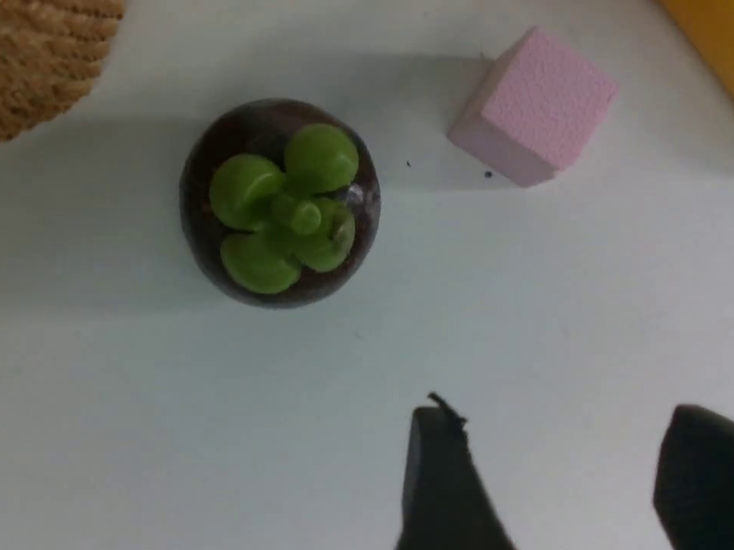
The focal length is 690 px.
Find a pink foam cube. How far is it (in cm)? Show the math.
Pixel: (534, 107)
Endpoints: (494, 171), (575, 52)
Apparent size = sqrt((575 - 494)^2 + (171 - 52)^2) = 144 px
Actual size ≈ 4.9 cm
Distance from the camera = focal length * actual size / apparent size = 690 * 4.9 / 144 = 23.5 cm
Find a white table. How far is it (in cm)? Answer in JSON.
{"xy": [105, 427], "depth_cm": 23.2}
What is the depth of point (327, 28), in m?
0.257
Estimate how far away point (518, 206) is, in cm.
26.1
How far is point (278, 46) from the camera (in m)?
0.253
